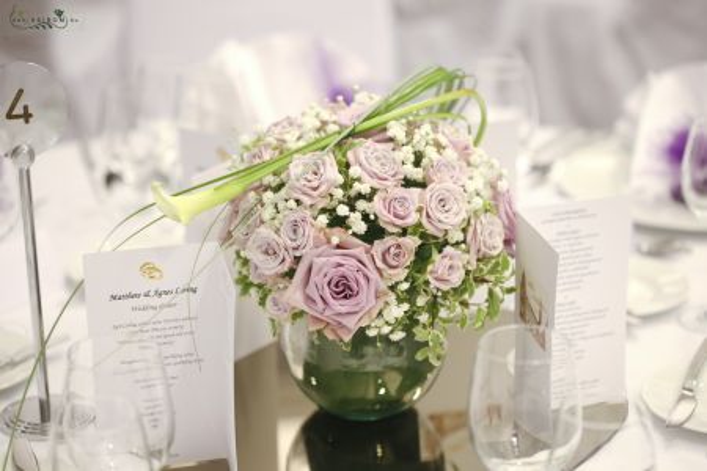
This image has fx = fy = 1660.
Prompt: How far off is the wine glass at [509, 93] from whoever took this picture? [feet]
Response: The wine glass at [509, 93] appears at a camera distance of 7.2 ft.

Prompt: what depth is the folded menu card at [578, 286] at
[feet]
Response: Looking through the camera, the folded menu card at [578, 286] is about 5.3 ft away.

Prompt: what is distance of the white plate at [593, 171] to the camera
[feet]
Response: The white plate at [593, 171] sits 7.1 ft from the camera.

